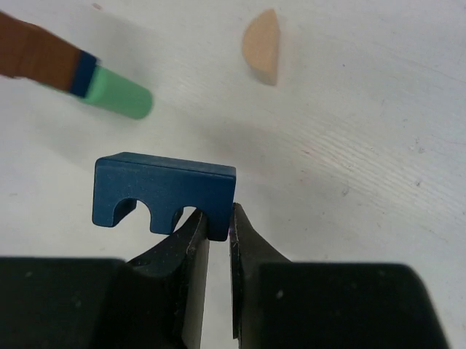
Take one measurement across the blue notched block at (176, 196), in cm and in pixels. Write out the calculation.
True size ≈ 6.0 cm
Edge pixels: (94, 186), (232, 204)
Apparent size = √((232 − 94)² + (204 − 186)²) = 139 px
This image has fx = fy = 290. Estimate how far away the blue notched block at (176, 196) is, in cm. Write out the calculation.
Depth = focal length × true size / apparent size = 290 × 6.0 / 139 = 12.5 cm
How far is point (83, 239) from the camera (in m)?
0.27
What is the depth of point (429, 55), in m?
0.19
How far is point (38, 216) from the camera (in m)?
0.29
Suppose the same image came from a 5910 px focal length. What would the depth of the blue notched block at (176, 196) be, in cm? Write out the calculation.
Depth = focal length × true size / apparent size = 5910 × 6.0 / 139 = 255.1 cm
